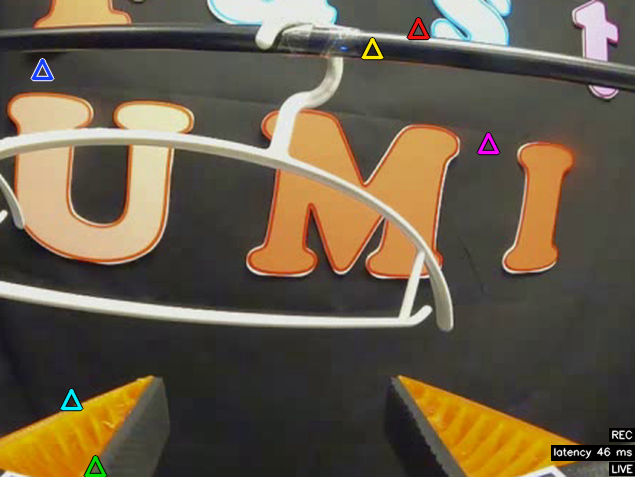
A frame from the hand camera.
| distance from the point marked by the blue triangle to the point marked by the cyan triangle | 702 millimeters |
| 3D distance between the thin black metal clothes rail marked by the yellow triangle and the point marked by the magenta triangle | 656 millimeters |
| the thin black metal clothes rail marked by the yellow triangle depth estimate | 230 millimeters |
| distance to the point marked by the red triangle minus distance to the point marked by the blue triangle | 122 millimeters |
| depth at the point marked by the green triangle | 95 millimeters |
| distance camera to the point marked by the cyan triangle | 764 millimeters |
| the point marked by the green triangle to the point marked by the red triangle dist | 857 millimeters |
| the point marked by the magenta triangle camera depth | 811 millimeters |
